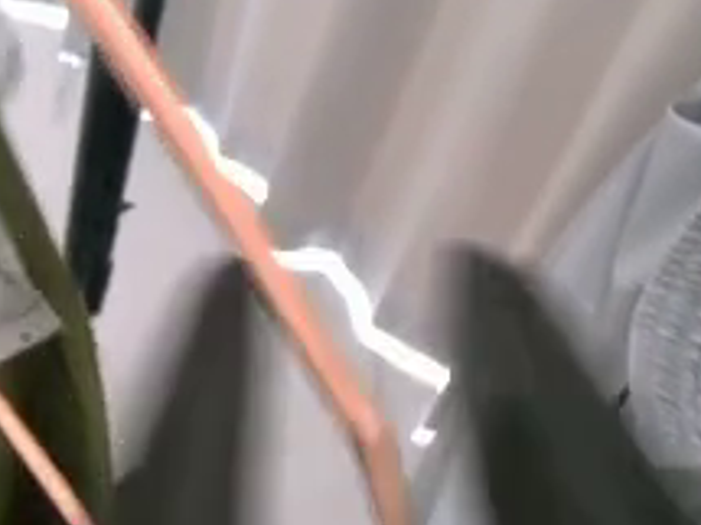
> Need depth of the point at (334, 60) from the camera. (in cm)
About 148.3cm.
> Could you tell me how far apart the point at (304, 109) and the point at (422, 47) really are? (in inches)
About 9.6in.
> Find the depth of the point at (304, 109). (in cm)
About 156.1cm.
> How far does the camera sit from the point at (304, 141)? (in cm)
About 158.9cm.
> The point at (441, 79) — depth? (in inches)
About 54.5in.
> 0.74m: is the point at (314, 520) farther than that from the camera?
Yes.
